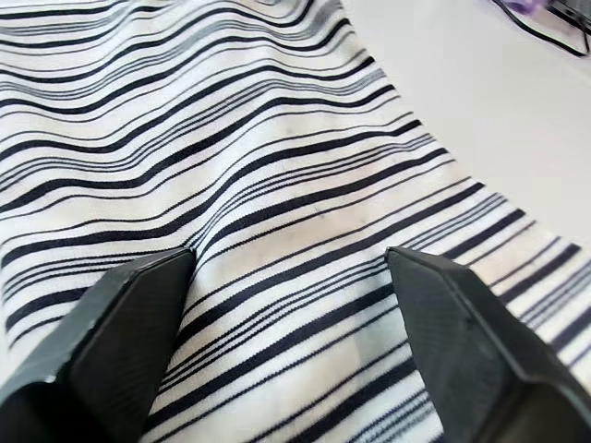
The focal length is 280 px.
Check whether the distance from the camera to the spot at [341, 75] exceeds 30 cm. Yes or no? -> no
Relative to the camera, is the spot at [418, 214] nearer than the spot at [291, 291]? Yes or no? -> no
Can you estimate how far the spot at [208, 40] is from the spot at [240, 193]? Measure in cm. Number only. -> 9.0
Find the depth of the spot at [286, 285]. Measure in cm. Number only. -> 9.1
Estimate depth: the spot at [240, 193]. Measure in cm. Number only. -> 10.2
